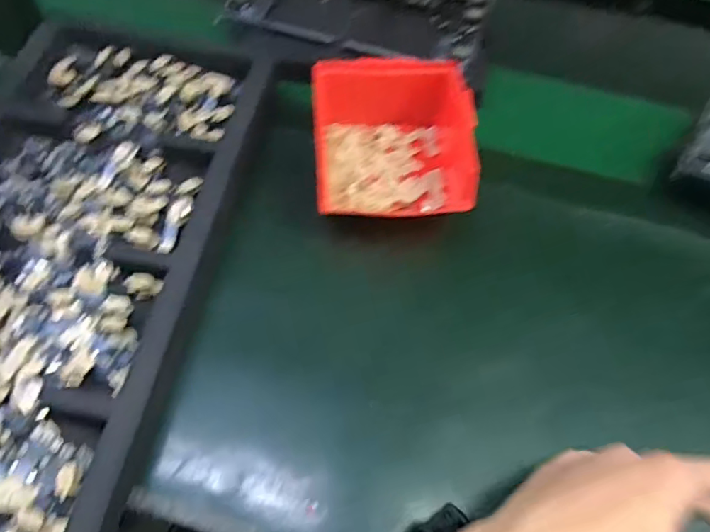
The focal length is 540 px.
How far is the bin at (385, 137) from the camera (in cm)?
44.8
